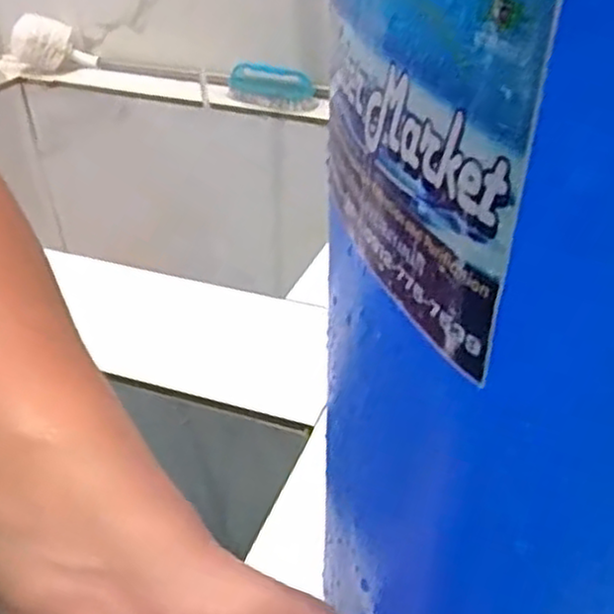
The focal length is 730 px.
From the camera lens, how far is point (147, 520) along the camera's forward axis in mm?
229

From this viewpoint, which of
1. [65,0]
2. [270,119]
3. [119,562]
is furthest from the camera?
[65,0]

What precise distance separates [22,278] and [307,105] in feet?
2.416

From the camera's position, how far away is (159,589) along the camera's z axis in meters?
0.215

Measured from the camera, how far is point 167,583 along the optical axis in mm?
216

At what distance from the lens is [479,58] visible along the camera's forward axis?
4.48 inches

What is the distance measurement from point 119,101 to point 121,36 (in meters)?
0.127

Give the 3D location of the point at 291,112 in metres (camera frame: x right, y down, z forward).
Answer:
(-0.020, -0.251, 0.947)

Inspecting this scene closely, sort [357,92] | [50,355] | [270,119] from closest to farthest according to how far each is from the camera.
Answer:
[357,92] → [50,355] → [270,119]

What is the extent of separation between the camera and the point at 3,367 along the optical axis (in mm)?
254

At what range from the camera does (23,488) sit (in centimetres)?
22.4

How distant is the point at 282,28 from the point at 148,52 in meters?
0.204

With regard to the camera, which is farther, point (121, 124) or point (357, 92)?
point (121, 124)

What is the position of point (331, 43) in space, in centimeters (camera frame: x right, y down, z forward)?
(3.3, -35.0, 98.1)

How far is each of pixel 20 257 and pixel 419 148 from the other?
0.206 metres

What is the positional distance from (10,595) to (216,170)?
82.7 centimetres

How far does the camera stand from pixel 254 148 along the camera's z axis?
3.160 ft

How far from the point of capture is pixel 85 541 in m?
0.220

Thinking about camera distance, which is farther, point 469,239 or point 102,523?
point 102,523

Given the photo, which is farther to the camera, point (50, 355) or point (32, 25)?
point (32, 25)

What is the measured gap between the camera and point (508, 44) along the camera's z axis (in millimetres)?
106

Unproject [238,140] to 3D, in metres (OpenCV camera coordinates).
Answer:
(-0.089, -0.218, 0.965)

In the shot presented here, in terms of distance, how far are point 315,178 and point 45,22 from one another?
45.8cm
